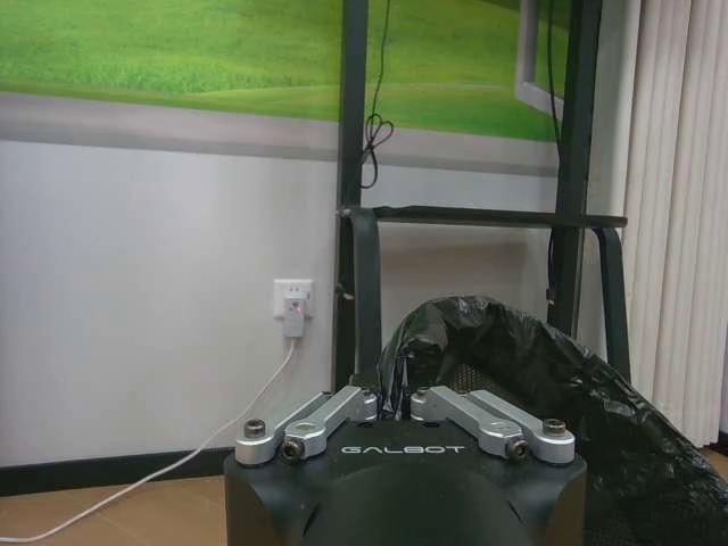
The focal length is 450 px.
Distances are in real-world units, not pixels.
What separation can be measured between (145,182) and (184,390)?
0.434m

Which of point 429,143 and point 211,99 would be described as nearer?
point 211,99

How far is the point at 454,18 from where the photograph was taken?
0.995 metres

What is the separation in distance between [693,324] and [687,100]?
1.727ft

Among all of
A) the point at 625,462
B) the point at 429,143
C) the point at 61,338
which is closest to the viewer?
the point at 625,462

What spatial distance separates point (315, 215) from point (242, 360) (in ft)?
1.145

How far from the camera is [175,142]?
34.69 inches

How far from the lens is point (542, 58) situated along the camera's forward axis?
1063 mm

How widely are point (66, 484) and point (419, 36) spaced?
1.193m

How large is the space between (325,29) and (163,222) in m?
0.521

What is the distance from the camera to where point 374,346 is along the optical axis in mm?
726

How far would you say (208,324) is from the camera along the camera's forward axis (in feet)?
3.081

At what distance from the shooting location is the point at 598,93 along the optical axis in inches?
41.36

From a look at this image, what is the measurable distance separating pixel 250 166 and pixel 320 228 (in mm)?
191

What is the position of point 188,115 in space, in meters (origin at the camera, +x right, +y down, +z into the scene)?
(-0.350, -0.325, 0.880)

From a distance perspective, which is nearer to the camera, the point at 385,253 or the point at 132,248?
the point at 132,248

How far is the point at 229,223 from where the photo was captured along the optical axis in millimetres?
925

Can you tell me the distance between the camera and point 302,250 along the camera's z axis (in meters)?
0.970

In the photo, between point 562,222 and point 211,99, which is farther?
point 211,99

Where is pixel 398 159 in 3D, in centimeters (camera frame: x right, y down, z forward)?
(7.5, -26.8, 100.1)

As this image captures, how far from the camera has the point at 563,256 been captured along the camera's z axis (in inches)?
39.56

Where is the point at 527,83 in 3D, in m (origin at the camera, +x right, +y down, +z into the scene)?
(0.385, -0.467, 1.059)

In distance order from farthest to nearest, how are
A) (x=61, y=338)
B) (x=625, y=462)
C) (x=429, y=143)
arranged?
(x=429, y=143), (x=61, y=338), (x=625, y=462)
